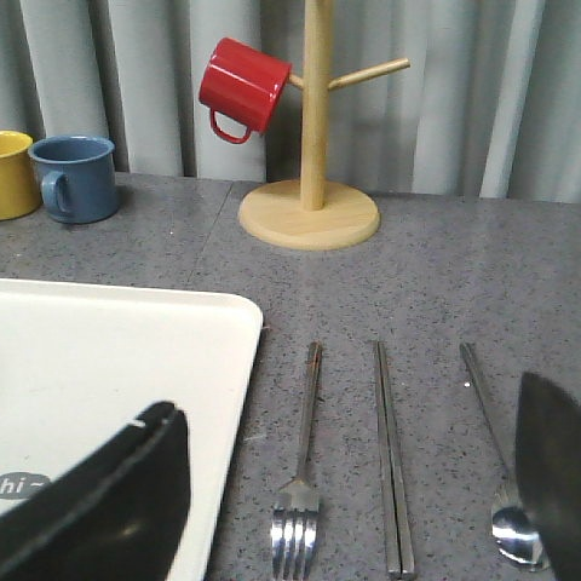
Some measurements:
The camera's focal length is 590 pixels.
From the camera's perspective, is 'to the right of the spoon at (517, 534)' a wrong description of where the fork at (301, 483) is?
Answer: yes
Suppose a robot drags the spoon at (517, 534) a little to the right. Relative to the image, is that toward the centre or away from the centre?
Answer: away from the centre
